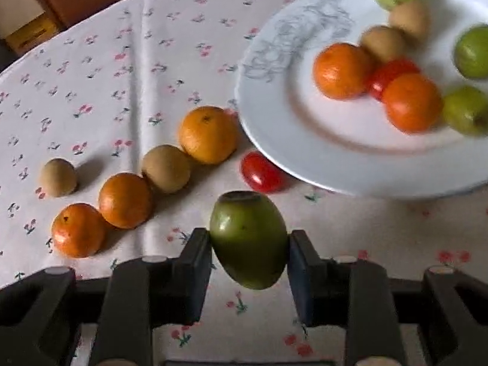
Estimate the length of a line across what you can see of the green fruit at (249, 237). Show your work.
Physical size ≈ 3.2 cm
Endpoints: (249, 191), (249, 289)
Size in the image = 289 − 191 = 98 px
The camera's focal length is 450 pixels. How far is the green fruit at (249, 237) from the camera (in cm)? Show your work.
Depth = focal length × physical size ÷ size in the image = 450 × 3.2 ÷ 98 = 14.7 cm
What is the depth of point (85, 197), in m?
0.281
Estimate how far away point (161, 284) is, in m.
0.096
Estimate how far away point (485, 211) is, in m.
0.177
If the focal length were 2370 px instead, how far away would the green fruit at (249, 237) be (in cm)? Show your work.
Depth = focal length × physical size ÷ size in the image = 2370 × 3.2 ÷ 98 = 77.4 cm
